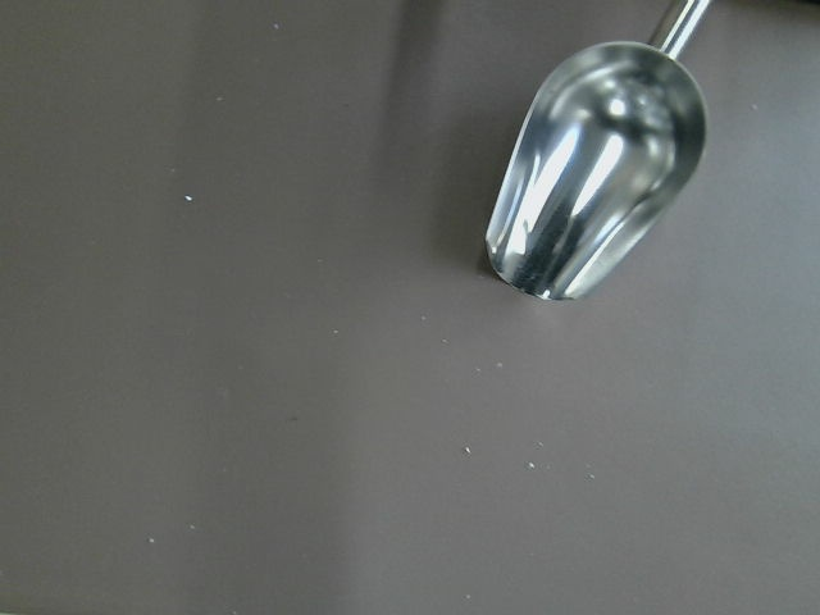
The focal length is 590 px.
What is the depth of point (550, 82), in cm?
32.6
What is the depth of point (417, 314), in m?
0.362
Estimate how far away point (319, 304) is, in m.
0.361
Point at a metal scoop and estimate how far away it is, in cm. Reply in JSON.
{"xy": [613, 133], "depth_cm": 34.5}
